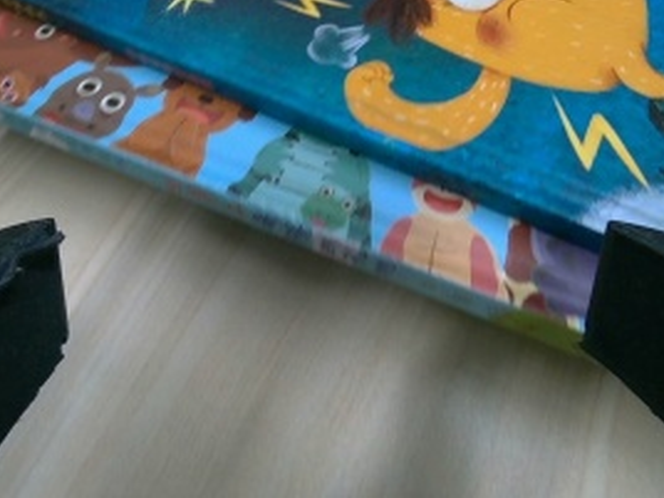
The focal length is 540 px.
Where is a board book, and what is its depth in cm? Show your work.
Location: (1, 65)
Edge pixels: (238, 216), (277, 119)
Span in the image = √((277 − 238)² + (216 − 119)²) = 105 px
True span ≈ 2.7 cm
Distance = focal length × true span / span in the image = 540 × 2.7 / 105 = 13.9 cm
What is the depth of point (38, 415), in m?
0.139
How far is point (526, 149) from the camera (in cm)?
11.4
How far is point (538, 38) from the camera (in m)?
0.137
